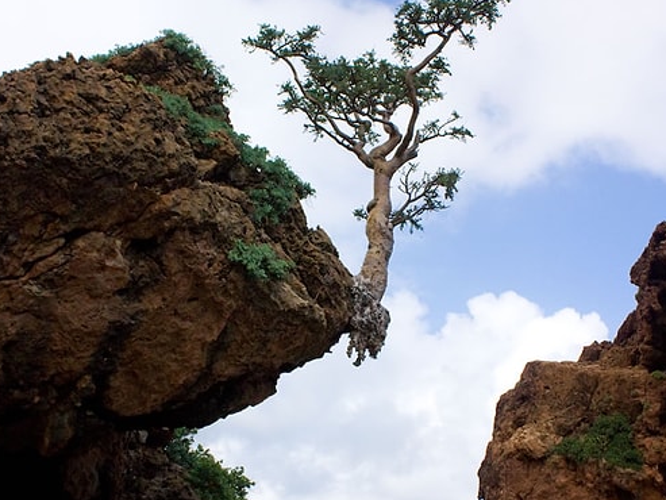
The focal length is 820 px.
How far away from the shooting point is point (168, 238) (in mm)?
12873

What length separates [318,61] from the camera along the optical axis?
22.2 meters

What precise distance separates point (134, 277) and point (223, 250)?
1464mm

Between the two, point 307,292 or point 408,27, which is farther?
point 408,27

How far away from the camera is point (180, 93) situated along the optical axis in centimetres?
1535

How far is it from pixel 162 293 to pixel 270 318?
1.91m

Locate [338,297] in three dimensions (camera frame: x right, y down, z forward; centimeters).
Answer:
(10, 91, 1559)

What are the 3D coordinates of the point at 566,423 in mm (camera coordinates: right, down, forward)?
(6170, 4584, 21481)

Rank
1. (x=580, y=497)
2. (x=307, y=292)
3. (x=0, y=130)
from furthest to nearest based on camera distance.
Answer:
(x=580, y=497) → (x=307, y=292) → (x=0, y=130)

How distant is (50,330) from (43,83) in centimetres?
371

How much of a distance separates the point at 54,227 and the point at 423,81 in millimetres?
12836

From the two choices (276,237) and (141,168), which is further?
(276,237)

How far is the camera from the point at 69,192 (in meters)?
12.0

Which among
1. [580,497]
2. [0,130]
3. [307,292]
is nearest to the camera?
[0,130]

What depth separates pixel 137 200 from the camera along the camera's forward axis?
12.5 metres

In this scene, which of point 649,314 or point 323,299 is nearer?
point 323,299

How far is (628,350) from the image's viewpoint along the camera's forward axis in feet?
75.7

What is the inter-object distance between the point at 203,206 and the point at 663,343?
1404 centimetres

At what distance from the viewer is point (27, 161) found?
11611 mm

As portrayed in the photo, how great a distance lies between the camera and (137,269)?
12620 mm

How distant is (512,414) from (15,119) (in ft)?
54.7

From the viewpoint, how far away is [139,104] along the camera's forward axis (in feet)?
42.8

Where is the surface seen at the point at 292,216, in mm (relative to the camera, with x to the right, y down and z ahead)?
(-758, -622, 15474)
